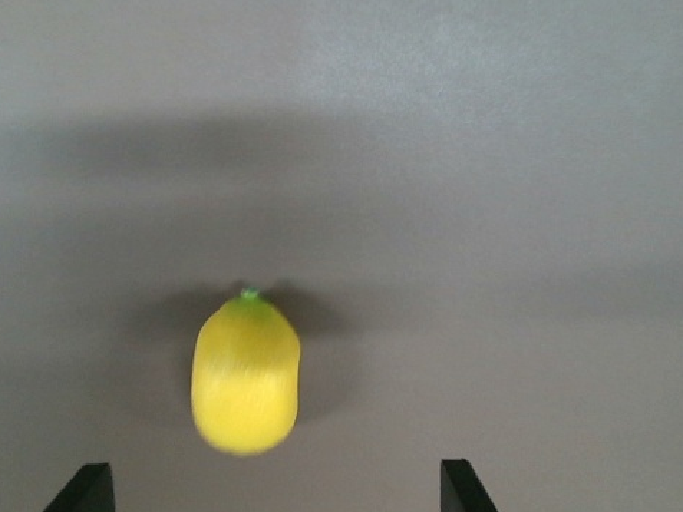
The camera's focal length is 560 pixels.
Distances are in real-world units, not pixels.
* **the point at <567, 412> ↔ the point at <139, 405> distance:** 264 mm
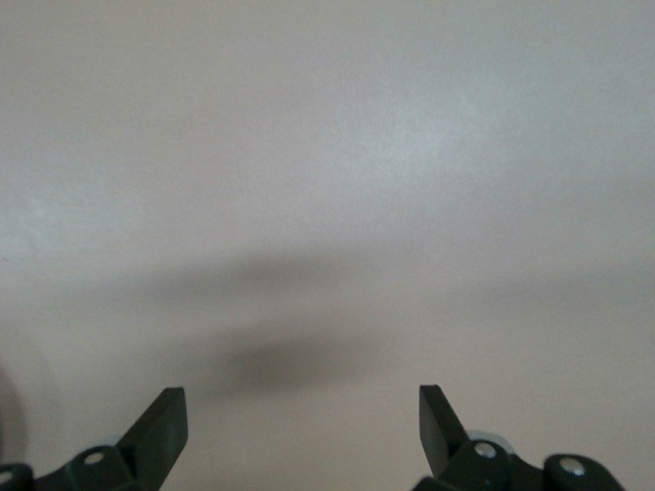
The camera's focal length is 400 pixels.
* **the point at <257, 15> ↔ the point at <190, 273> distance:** 211 mm
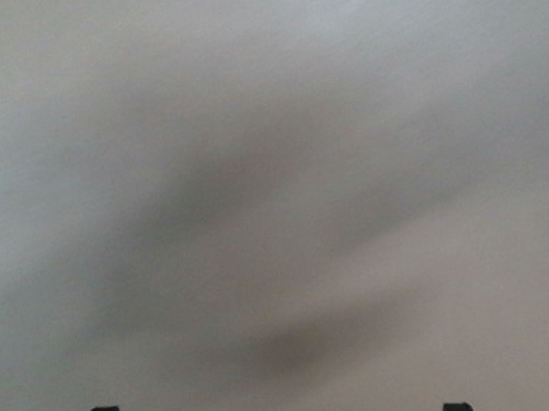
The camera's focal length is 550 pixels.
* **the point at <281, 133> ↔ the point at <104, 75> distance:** 74 mm
